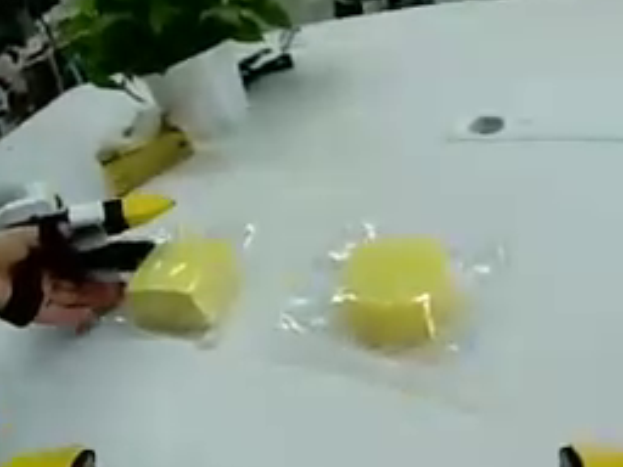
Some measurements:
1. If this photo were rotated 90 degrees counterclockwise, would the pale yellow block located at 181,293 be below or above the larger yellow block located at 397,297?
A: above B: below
B
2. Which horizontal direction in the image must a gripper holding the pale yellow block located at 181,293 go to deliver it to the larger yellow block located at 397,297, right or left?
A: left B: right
B
